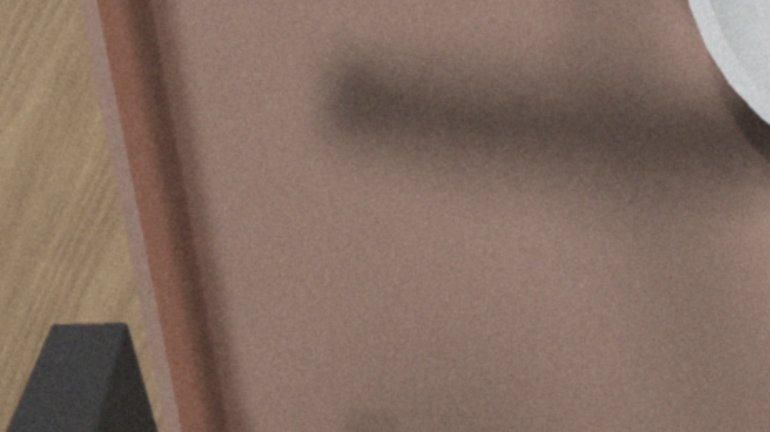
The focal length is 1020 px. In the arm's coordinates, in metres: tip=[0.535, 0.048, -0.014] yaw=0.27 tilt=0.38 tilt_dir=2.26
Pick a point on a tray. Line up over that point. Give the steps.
Tray: pixel (456, 145)
Where the gripper would land: (523, 201)
Gap right in the picture ≈ -0.012 m
Gap up in the picture ≈ 0.012 m
Picture right, in the arm's axes = (cos(yaw), sin(yaw)) = (cos(0.27), sin(0.27)) = (0.964, 0.267)
Picture up, in the arm's axes = (-sin(yaw), cos(yaw)) = (-0.267, 0.964)
Move = gap right × picture right + gap up × picture up = -0.012 × (0.964, 0.267) + 0.012 × (-0.267, 0.964) = (-0.015, 0.008) m
New position = tip + move = (0.535, 0.048) + (-0.015, 0.008) = (0.520, 0.056) m
Length of the move = √((-0.015)² + 0.008²) = 0.017 m
Lined up to begin with (within 0.02 m)? 0.017 < 0.02, so yes
